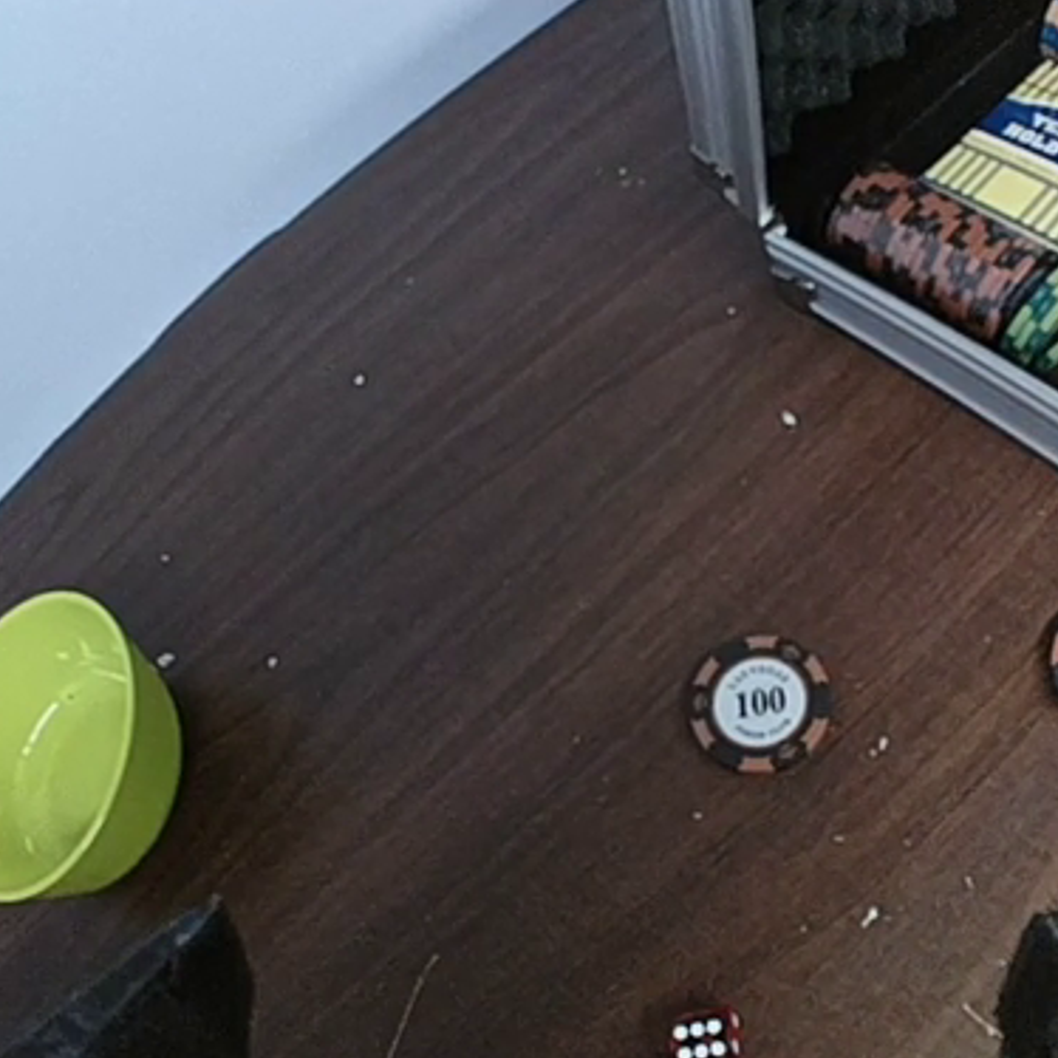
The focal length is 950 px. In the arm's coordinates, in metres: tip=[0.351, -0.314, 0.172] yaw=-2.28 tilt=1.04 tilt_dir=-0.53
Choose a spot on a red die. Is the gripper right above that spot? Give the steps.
Red die: at (708, 1039)
Where the gripper would land: (803, 1017)
Offset right in the image ≈ -0.022 m
Offset up in the image ≈ -0.005 m
Image right, in the arm's axes = (cos(yaw), sin(yaw)) = (cos(-2.28), sin(-2.28)) = (-0.651, -0.759)
Image up, in the arm's axes = (-sin(yaw), cos(yaw)) = (0.759, -0.651)
Move = offset right * image right + offset up * image up = -0.022 * (-0.651, -0.759) + (-0.005) * (0.759, -0.651) = (0.011, 0.020) m
Goal = tip + move = (0.351, -0.314) + (0.011, 0.020) = (0.362, -0.294) m
Distance to move = sqrt(0.011^2 + 0.020^2) = 0.023 m
Lined up (within 0.02 m)? 0.023 >= 0.02, so no
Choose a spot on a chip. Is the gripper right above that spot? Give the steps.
Chip: at (756, 700)
Where the gripper would land: (803, 1017)
Offset right in the image ≈ -0.007 m
Offset up in the image ≈ 0.089 m
Image right, in the arm's axes = (cos(yaw), sin(yaw)) = (cos(-2.28), sin(-2.28)) = (-0.651, -0.759)
Image up, in the arm's axes = (-sin(yaw), cos(yaw)) = (0.759, -0.651)
Move = offset right * image right + offset up * image up = -0.007 * (-0.651, -0.759) + 0.089 * (0.759, -0.651) = (0.072, -0.053) m
Goal = tip + move = (0.351, -0.314) + (0.072, -0.053) = (0.423, -0.367) m
Distance to move = sqrt(0.072^2 + (-0.053)^2) = 0.089 m
Lined up (within 0.02 m)? 0.089 >= 0.02, so no
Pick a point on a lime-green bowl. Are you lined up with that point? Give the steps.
Lime-green bowl: at (55, 770)
Where the gripper would land: (803, 1017)
Offset right in the image ≈ -0.273 m
Offset up in the image ≈ 0.074 m
Image right, in the arm's axes = (cos(yaw), sin(yaw)) = (cos(-2.28), sin(-2.28)) = (-0.651, -0.759)
Image up, in the arm's axes = (-sin(yaw), cos(yaw)) = (0.759, -0.651)
Move = offset right * image right + offset up * image up = -0.273 * (-0.651, -0.759) + 0.074 * (0.759, -0.651) = (0.234, 0.159) m
Goal = tip + move = (0.351, -0.314) + (0.234, 0.159) = (0.585, -0.155) m
Distance to move = sqrt(0.234^2 + 0.159^2) = 0.283 m
Lined up (within 0.02 m)? 0.283 >= 0.02, so no
